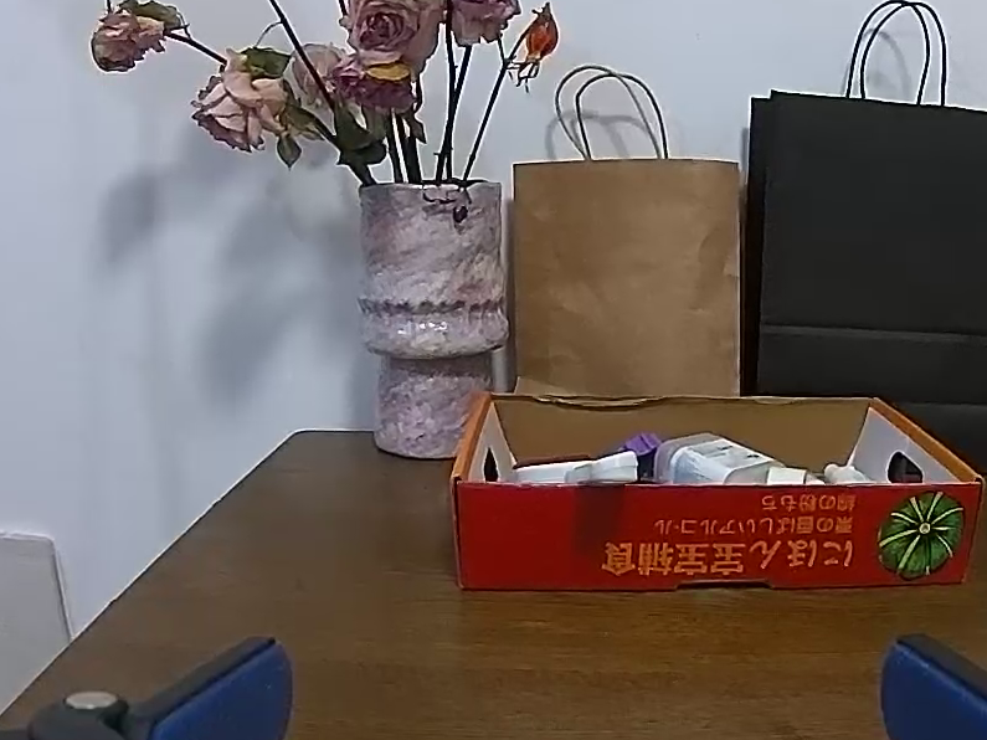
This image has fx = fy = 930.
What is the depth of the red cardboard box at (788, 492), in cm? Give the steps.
True size ~ 32.1 cm
Edge pixels: (452, 492), (981, 492)
Apparent size = 981 - 452 = 529 px
Depth = focal length * true size / apparent size = 930 * 32.1 / 529 = 56.4 cm
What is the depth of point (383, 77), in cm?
63.2
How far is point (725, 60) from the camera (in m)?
0.81
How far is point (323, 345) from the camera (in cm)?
89.3
